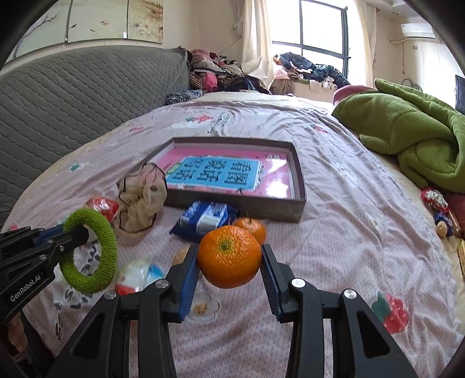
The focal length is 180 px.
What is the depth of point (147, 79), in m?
0.938
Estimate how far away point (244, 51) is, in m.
1.801
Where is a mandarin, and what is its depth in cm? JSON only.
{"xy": [230, 256], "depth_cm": 9.5}
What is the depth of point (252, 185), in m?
0.291
